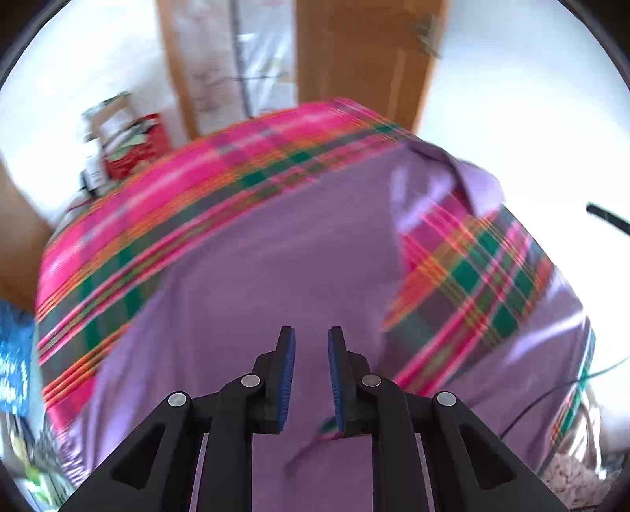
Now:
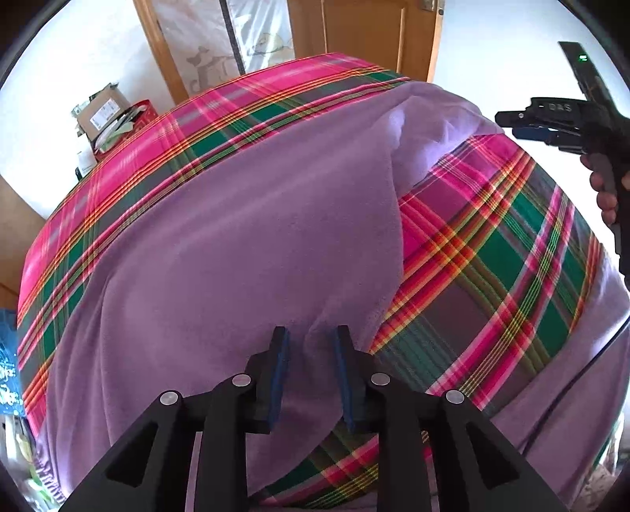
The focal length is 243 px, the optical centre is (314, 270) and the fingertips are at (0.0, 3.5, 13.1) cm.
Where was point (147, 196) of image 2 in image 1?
[204, 216]
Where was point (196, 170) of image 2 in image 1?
[248, 201]
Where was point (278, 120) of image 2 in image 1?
[308, 164]
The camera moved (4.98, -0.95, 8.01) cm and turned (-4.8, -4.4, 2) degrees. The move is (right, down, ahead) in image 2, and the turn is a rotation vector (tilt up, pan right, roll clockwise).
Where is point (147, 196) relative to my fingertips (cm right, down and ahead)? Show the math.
In image 1: (204, 216)
Lens distortion: too large to triangulate
Depth by eye ≈ 19.3 cm
Right of the camera ≈ -16.7 cm
Down from the camera ≈ -7.4 cm
Offset = (right, down, depth) − fingertips = (-16.7, -7.4, 19.3) − (0.0, 3.5, 13.1) = (-16.7, -10.9, 6.2) cm
Between the fingers? no
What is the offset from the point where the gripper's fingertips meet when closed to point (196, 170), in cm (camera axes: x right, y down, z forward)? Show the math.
In image 1: (248, 201)
Lens distortion: too large to triangulate
Depth by eye ≈ 19.8 cm
Right of the camera ≈ -11.2 cm
Down from the camera ≈ -9.6 cm
Offset = (right, down, depth) − fingertips = (-11.2, -9.6, 19.8) − (0.0, 3.5, 13.1) = (-11.2, -13.1, 6.7) cm
Between the fingers? no
